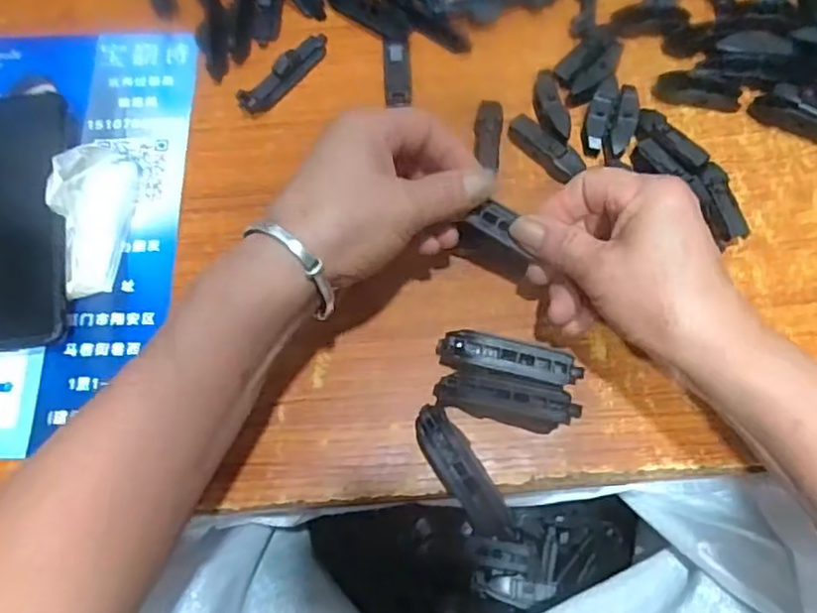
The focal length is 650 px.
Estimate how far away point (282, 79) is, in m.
0.42
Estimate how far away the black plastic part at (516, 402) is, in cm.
35.0
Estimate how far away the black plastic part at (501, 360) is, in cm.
35.8
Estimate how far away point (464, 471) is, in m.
0.33
